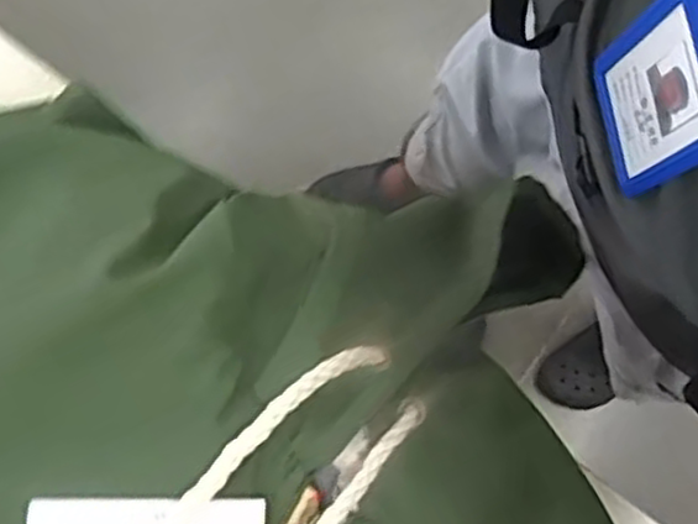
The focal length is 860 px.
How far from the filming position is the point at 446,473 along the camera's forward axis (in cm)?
34.7

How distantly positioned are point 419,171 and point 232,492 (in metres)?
0.547

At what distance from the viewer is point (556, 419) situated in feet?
4.384

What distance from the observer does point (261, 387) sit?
332 millimetres

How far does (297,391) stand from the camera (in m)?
0.328

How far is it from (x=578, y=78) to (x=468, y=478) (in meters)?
0.202

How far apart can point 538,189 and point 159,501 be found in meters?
0.299

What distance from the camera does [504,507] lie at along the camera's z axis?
1.122 ft

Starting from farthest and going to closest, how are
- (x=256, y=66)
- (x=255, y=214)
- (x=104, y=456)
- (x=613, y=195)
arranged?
(x=256, y=66)
(x=613, y=195)
(x=255, y=214)
(x=104, y=456)

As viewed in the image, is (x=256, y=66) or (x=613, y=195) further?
(x=256, y=66)

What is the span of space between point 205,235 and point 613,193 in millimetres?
194

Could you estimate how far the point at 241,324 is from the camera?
33.5 cm

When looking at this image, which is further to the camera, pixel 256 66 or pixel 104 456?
pixel 256 66

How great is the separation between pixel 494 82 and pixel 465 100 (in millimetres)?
45

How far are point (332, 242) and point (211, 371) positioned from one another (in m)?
0.086

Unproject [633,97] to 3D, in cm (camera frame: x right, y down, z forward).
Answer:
(12.8, -7.4, 37.3)

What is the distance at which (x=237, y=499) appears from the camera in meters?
0.316

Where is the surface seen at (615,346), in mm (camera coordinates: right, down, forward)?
(211, 66, 663)

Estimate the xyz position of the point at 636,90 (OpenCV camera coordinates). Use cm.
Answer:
(12.8, -7.6, 36.8)

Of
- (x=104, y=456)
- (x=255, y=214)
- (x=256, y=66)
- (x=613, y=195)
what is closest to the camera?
(x=104, y=456)

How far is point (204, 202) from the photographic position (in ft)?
1.171

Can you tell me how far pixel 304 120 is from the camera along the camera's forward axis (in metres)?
1.416
